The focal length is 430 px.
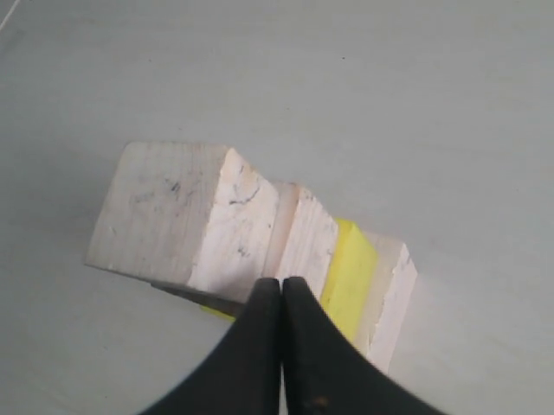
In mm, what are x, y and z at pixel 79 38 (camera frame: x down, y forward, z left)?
(-216, 609, 278)

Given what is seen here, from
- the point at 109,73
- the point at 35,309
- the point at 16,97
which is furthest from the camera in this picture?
the point at 16,97

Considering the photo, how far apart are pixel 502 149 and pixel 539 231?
67 mm

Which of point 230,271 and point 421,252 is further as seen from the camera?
point 421,252

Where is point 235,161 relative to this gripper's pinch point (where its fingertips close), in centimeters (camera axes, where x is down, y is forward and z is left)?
(-4.3, 0.5, 1.4)

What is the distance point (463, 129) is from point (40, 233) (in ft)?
1.46

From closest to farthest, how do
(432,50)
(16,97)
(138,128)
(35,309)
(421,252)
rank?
(421,252) → (432,50) → (35,309) → (138,128) → (16,97)

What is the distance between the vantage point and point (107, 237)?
5.03 inches

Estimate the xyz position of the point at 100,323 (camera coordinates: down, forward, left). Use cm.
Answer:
(12.4, 40.2, 16.4)

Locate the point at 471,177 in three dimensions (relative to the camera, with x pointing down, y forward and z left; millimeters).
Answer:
(-10, 322, -147)

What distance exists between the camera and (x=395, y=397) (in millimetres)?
64

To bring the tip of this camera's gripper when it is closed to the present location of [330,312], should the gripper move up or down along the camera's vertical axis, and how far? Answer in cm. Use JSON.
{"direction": "down", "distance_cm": 1.9}

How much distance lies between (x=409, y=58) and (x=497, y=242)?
0.596ft

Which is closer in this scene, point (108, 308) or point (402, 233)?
point (402, 233)

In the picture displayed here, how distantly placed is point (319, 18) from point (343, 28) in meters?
0.03

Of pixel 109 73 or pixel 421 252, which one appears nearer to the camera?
pixel 421 252

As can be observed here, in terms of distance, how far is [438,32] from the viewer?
0.39 m

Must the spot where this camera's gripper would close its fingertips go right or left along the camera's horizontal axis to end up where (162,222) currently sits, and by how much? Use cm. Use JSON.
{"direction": "left", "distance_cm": 3.4}

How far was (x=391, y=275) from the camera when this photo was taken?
0.24 meters

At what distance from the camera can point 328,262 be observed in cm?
18.5

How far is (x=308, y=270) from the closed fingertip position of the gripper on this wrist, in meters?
0.05

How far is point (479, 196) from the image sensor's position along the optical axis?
12.37 inches

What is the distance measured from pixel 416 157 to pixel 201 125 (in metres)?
0.23

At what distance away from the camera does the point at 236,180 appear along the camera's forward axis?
0.416ft

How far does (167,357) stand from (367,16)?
0.37 metres

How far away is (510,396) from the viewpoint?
26.1 cm

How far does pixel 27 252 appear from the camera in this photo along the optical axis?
47.7cm
